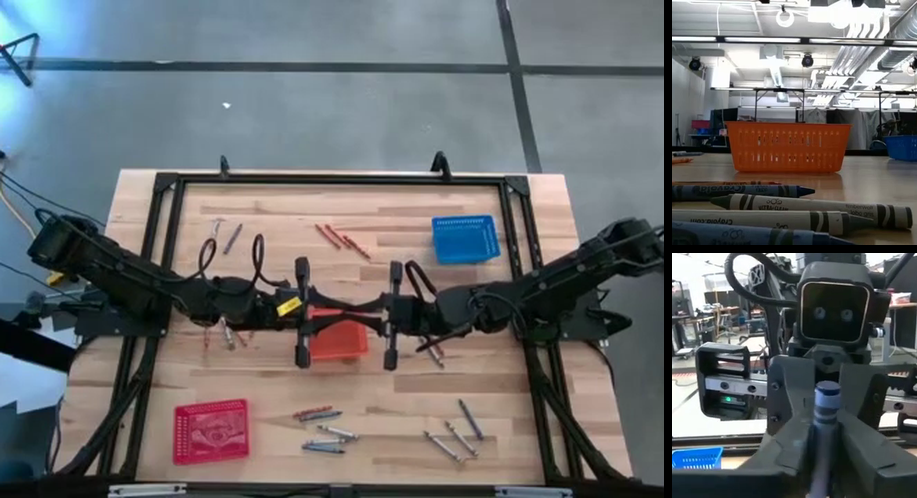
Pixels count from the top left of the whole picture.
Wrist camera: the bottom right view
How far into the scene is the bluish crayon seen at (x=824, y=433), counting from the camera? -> Looks like 8.6 centimetres.
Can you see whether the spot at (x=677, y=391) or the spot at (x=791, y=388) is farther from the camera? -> The spot at (x=677, y=391), it's more distant.
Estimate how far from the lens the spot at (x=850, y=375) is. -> 14.4 centimetres or so.
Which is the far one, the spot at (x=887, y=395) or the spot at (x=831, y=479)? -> The spot at (x=887, y=395), it's more distant.
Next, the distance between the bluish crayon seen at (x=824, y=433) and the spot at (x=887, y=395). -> It comes to 9.4 centimetres.
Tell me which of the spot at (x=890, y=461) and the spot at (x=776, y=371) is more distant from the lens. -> The spot at (x=776, y=371).
